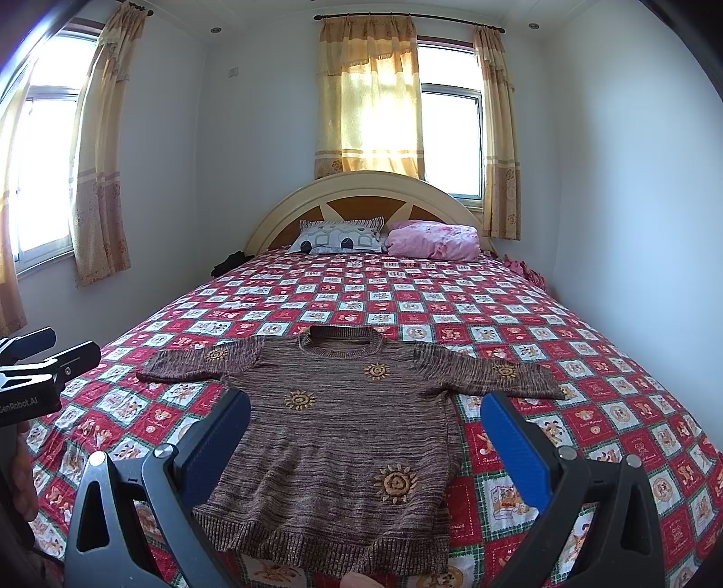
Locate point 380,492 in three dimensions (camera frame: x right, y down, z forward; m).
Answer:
(0.020, 0.216, 0.278)

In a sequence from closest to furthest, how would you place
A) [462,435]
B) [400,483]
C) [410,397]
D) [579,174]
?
[400,483] < [462,435] < [410,397] < [579,174]

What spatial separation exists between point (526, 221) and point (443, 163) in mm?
809

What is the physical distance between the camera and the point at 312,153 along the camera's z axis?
1840 mm

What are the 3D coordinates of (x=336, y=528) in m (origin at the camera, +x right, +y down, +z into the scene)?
(-0.029, 0.238, 0.232)

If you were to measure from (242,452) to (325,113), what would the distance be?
2112 mm

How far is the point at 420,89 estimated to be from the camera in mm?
1537

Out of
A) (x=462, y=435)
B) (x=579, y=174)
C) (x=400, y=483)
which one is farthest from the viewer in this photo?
(x=579, y=174)

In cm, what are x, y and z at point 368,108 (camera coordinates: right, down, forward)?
(3.9, -147.5, 164.5)

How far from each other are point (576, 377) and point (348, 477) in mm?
520

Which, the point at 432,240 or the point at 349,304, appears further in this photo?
the point at 432,240

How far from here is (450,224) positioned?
186.6 cm

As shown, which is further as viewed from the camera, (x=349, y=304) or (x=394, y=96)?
(x=394, y=96)

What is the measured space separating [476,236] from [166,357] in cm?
161.7

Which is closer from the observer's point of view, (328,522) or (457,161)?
(328,522)

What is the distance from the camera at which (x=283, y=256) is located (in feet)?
5.41

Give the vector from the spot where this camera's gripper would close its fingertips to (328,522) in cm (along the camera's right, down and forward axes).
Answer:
(-4.0, 19.8, 10.9)

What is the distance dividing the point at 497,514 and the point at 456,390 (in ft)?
0.81

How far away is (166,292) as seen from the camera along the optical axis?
169.0cm

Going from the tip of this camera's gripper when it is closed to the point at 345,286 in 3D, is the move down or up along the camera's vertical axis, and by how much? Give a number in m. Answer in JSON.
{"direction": "up", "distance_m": 0.125}

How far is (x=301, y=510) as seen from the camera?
9.87 inches

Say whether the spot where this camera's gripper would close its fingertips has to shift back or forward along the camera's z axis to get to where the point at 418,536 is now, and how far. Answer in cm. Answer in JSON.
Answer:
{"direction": "forward", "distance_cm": 7.8}

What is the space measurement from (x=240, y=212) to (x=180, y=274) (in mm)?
702

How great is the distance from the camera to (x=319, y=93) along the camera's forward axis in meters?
1.60

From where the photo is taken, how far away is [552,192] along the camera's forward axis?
1.75 metres

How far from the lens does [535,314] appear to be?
0.80 metres

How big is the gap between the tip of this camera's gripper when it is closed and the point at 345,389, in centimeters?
36.8
